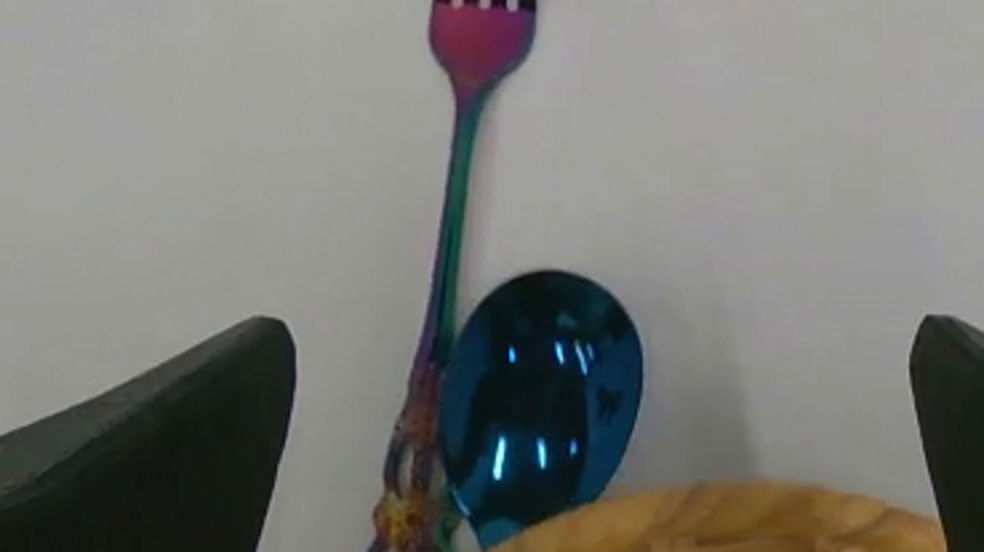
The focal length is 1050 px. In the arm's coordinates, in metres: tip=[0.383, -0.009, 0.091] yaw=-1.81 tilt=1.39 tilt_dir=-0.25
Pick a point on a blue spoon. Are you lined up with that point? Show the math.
Blue spoon: pixel (542, 393)
Spot straight below the gripper: (591, 460)
Error right in the picture: about -0.010 m
Error up in the picture: about 0.011 m
Picture right, in the arm's axes = (cos(yaw), sin(yaw)) = (cos(-1.81), sin(-1.81)) = (-0.237, -0.972)
Picture up, in the arm's axes = (-sin(yaw), cos(yaw)) = (0.972, -0.237)
Move = error right * picture right + error up * picture up = -0.010 * (-0.237, -0.972) + 0.011 * (0.972, -0.237) = (0.013, 0.007) m
Goal = tip + move = (0.383, -0.009) + (0.013, 0.007) = (0.396, -0.002) m
Length of the move = sqrt(0.013^2 + 0.007^2) = 0.015 m
Lined up (within 0.02 m)? 0.015 < 0.02, so yes
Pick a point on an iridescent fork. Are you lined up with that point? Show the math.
Iridescent fork: pixel (473, 60)
Spot straight below the gripper: (591, 460)
Error right in the picture: about -0.029 m
Error up in the picture: about 0.100 m
Picture right, in the arm's axes = (cos(yaw), sin(yaw)) = (cos(-1.81), sin(-1.81)) = (-0.237, -0.972)
Picture up, in the arm's axes = (-sin(yaw), cos(yaw)) = (0.972, -0.237)
Move = error right * picture right + error up * picture up = -0.029 * (-0.237, -0.972) + 0.100 * (0.972, -0.237) = (0.104, 0.004) m
Goal = tip + move = (0.383, -0.009) + (0.104, 0.004) = (0.487, -0.005) m
Length of the move = sqrt(0.104^2 + 0.004^2) = 0.104 m
Lined up (within 0.02 m)? 0.104 >= 0.02, so no
